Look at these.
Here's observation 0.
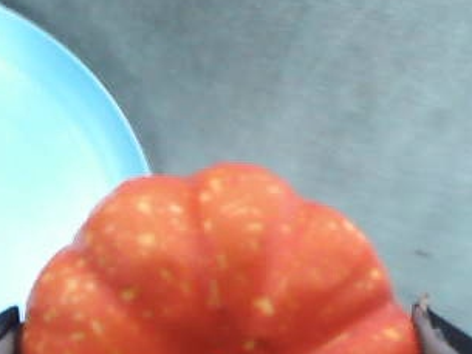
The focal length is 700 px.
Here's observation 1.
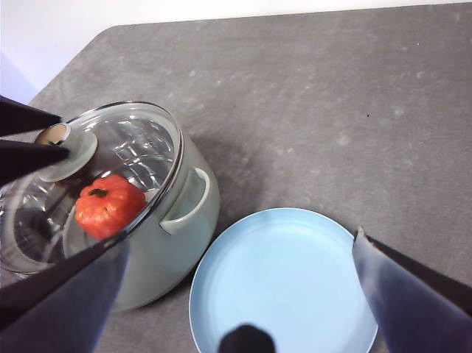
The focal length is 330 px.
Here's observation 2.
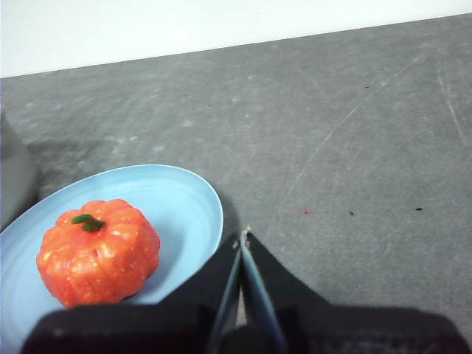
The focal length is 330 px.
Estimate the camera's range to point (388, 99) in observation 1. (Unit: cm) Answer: roughly 49.1 cm
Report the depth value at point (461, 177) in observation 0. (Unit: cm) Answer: roughly 39.7 cm
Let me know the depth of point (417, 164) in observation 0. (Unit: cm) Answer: roughly 38.3 cm
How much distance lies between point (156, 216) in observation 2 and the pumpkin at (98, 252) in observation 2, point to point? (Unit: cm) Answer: roughly 10.1 cm
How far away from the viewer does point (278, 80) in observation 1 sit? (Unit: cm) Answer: roughly 59.2 cm
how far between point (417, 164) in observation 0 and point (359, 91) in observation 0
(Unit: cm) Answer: roughly 5.3 cm
